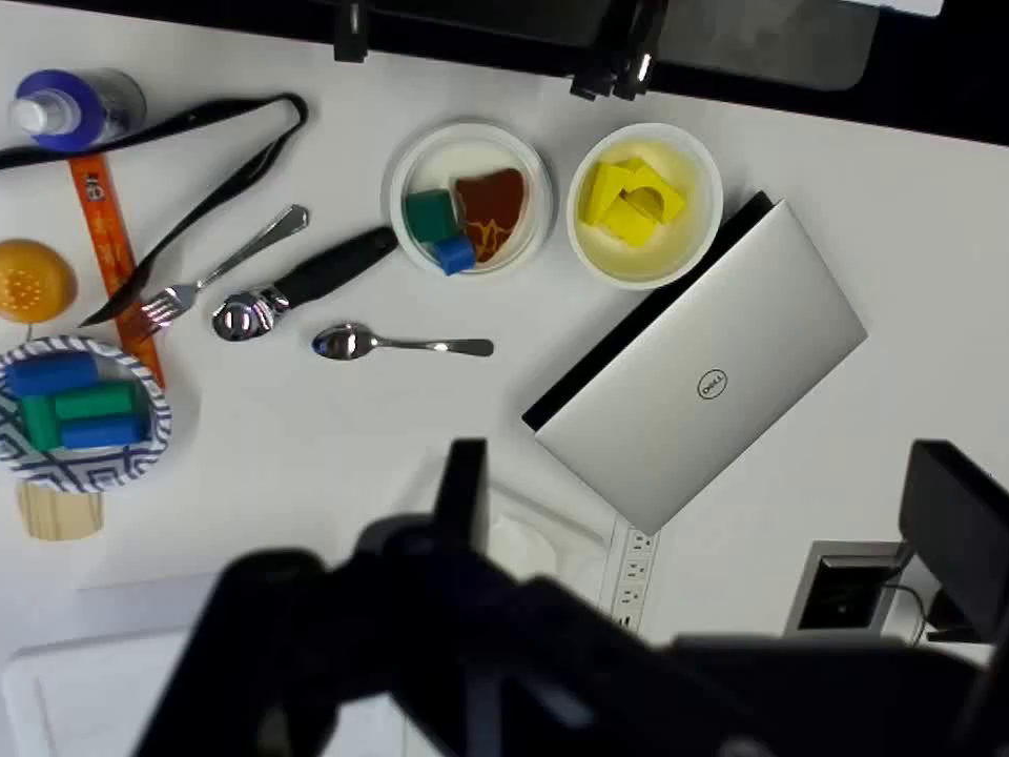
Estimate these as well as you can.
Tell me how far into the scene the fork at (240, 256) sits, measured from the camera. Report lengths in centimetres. 68.9
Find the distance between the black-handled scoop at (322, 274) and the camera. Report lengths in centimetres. 69.7
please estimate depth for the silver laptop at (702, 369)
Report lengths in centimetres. 81.2
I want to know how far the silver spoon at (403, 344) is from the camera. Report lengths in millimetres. 772
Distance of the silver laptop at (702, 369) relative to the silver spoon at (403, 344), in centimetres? 31.1
